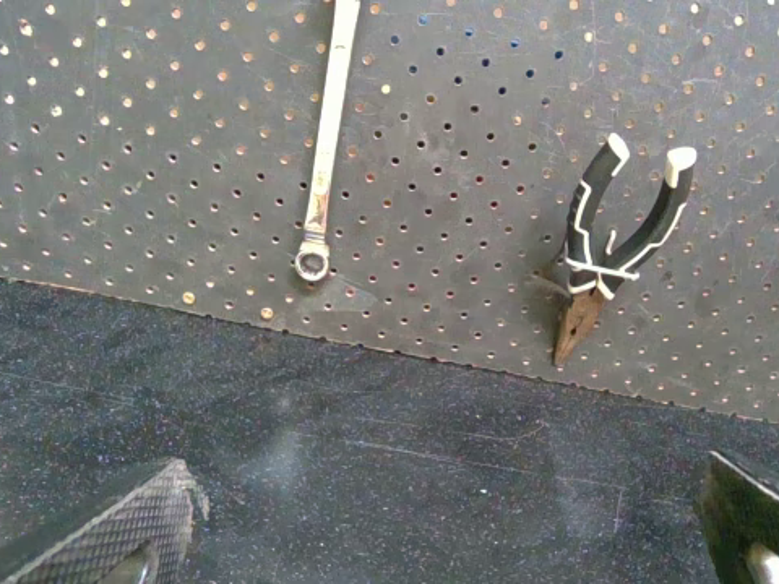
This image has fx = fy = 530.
Ignoring left-right and up-down, how far ahead of the fingers along the approach axis is the pliers?
A. 218 mm
B. 307 mm
C. 608 mm
D. 432 mm
A
How far must you still advance to be level with the silver wrench?
A. 399 mm
B. 241 mm
B
The pegboard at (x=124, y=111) right of the gripper?
A. No
B. Yes
A
